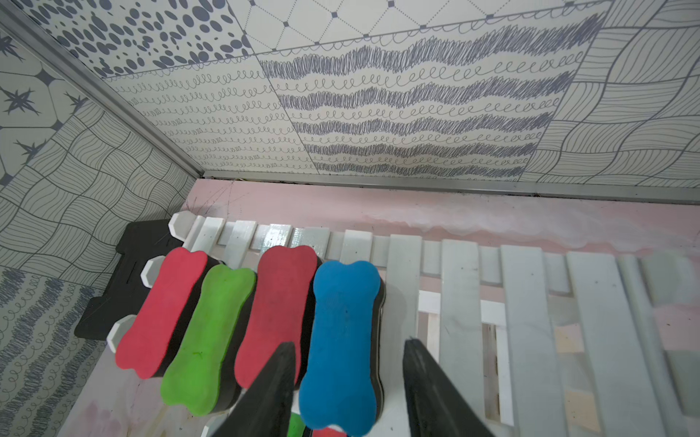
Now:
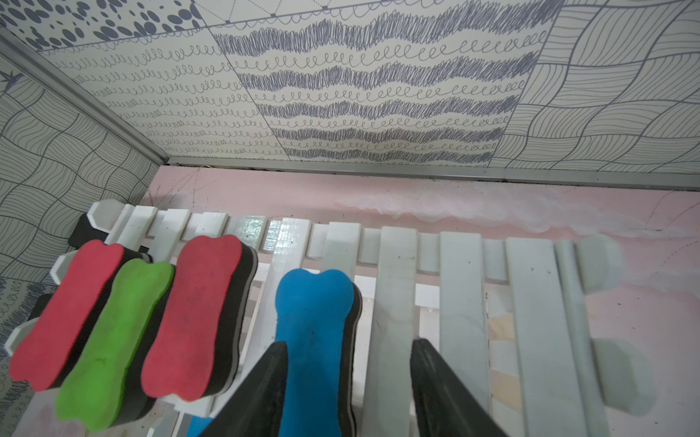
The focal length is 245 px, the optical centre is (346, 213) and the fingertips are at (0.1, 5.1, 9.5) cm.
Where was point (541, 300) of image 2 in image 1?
[609, 312]
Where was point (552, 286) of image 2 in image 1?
[618, 298]
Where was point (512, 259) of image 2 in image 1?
[575, 272]
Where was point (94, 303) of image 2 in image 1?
[186, 303]
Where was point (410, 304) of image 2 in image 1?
[477, 312]
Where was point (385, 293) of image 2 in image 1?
[451, 302]
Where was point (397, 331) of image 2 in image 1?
[466, 337]
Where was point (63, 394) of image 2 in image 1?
[166, 383]
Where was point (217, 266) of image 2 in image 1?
[295, 273]
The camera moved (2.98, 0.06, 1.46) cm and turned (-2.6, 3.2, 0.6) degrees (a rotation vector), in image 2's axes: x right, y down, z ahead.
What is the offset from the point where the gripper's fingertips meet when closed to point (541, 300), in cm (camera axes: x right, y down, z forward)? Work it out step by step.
Match in image 1: (609, 312)
Lens distortion: small
Without the rotation = (609, 312) rotated by (2.6, -3.2, -0.6) degrees = (578, 292)
Parallax in x = 578 − 541 = 37 px
Pixels from centre = 578 − 346 = 232 px
Depth = (focal length × move right − pixels from centre × move ahead) ÷ parallax = (245 × 2.98 − 232 × 1.46) ÷ 37 = (730.1 − 338.72) ÷ 37 = 391.38 ÷ 37 = 10.6 cm
Right of the camera ≈ 8.5 cm
Down from the camera ≈ 3.5 cm
From the fingertips = (right, down, depth) − fingertips = (8.5, 3.5, 10.6) − (0.1, 5.1, 9.5) = (8.4, -1.6, 1.1) cm
If I closed now, would that point be between the fingertips? no
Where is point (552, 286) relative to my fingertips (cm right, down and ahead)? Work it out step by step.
Match in image 1: (618, 298)
Lens distortion: small
Without the rotation = (618, 298) rotated by (2.6, -3.2, -0.6) degrees = (587, 279)
Parallax in x = 587 − 552 = 35 px
Pixels from centre = 587 − 346 = 241 px
Depth = (focal length × move right − pixels from centre × move ahead) ÷ parallax = (245 × 2.98 − 241 × 1.46) ÷ 35 = (730.1 − 351.86) ÷ 35 = 378.24 ÷ 35 = 10.8 cm
Right of the camera ≈ 9.1 cm
Down from the camera ≈ 3.0 cm
From the fingertips = (right, down, depth) − fingertips = (9.1, 3.0, 10.8) − (0.1, 5.1, 9.5) = (9.0, -2.1, 1.3) cm
If I closed now, would that point be between the fingertips? no
